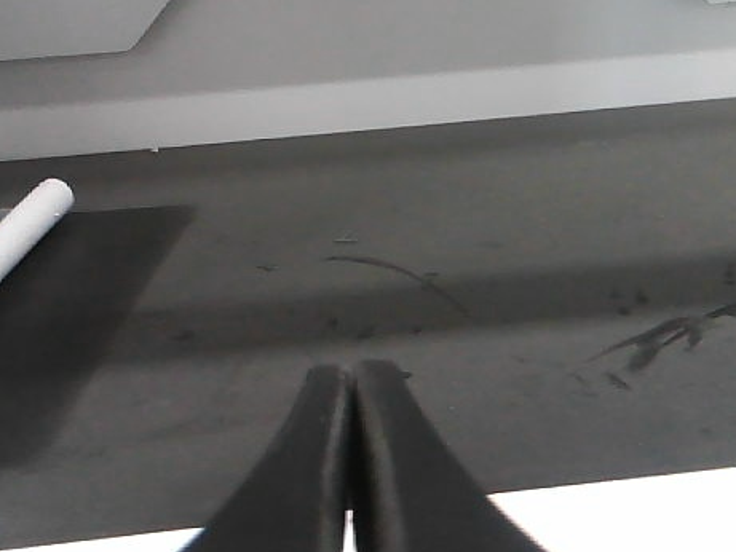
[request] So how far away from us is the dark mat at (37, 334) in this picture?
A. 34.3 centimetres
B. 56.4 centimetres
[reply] B. 56.4 centimetres
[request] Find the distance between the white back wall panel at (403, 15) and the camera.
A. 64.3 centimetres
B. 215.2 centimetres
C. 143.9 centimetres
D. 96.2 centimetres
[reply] D. 96.2 centimetres
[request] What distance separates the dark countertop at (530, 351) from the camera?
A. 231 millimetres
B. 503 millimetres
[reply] B. 503 millimetres
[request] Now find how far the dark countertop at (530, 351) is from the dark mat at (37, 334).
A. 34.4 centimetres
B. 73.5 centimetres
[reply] A. 34.4 centimetres
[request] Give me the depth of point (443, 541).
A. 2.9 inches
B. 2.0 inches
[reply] A. 2.9 inches
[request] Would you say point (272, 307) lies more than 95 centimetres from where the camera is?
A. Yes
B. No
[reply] B. No
